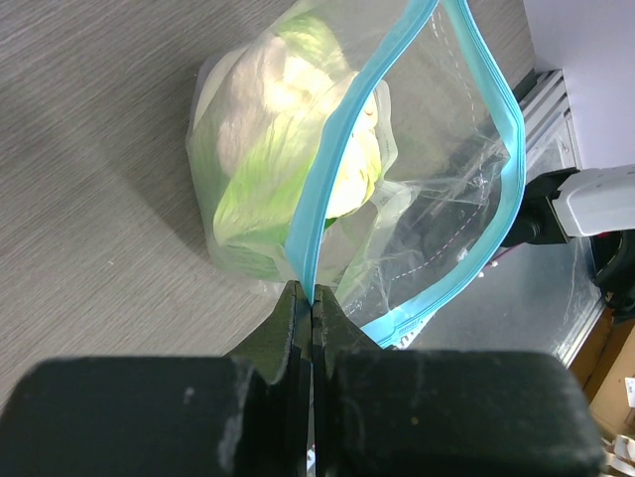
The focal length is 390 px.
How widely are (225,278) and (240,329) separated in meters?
0.057

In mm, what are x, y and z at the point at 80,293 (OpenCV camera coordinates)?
(-187, 41, 303)

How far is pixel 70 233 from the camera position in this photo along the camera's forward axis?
0.293m

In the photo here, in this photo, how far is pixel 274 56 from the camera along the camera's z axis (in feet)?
0.654

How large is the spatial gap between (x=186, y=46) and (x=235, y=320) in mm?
248

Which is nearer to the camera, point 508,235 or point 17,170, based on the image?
point 17,170

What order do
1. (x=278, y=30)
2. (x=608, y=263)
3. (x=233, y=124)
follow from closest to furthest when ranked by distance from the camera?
(x=233, y=124)
(x=278, y=30)
(x=608, y=263)

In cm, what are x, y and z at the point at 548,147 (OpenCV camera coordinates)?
(38.9, -15.7, 65.3)

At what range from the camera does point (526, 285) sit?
2.264 ft

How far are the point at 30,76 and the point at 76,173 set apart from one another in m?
0.069

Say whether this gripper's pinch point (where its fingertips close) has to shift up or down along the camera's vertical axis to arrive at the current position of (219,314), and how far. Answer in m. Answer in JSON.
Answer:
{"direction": "down", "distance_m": 0.052}

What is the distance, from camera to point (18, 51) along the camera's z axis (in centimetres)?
25.8

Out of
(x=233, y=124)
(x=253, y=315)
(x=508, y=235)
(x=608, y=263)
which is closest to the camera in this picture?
(x=233, y=124)

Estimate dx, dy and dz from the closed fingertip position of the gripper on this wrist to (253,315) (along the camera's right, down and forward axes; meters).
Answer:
(-0.062, 0.057, 0.244)

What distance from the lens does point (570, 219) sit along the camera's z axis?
0.410 meters

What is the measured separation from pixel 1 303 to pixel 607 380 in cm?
138.8

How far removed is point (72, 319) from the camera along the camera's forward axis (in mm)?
303

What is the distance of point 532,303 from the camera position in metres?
0.713

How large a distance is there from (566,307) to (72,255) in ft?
2.849

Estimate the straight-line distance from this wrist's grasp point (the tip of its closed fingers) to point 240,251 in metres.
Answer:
0.075

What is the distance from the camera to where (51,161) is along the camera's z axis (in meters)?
0.278

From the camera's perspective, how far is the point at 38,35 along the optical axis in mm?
263

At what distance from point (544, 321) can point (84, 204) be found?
2.594 feet

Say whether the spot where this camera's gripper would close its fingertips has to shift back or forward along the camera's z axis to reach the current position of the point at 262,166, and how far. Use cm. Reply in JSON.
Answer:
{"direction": "forward", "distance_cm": 4.2}

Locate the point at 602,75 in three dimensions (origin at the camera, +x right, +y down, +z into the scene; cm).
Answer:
(44.8, -26.1, 60.7)

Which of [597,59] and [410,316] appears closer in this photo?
[410,316]

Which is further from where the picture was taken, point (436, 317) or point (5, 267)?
point (436, 317)
